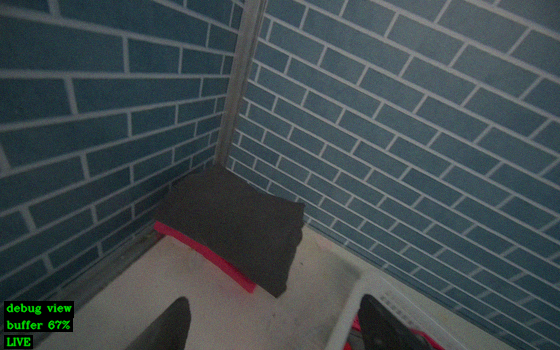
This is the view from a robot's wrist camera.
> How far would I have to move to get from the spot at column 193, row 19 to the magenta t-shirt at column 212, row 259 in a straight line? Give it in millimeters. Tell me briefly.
371 mm or so.
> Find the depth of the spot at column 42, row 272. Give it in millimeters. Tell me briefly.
274 mm or so.
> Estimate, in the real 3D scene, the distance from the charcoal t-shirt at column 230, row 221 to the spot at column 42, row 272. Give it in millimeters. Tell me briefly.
About 271 mm apart.
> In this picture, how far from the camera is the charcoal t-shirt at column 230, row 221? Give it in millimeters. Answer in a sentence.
That's 391 mm.
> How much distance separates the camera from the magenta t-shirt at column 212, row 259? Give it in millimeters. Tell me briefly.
Somewhere near 357 mm.
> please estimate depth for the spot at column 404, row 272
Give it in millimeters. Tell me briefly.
Around 558 mm.
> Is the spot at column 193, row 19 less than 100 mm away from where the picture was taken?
no
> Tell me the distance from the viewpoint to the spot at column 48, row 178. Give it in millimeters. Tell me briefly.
231 mm from the camera.
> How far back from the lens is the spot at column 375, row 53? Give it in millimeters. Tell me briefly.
376 mm or so.
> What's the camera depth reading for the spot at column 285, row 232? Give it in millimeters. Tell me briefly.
447 mm.
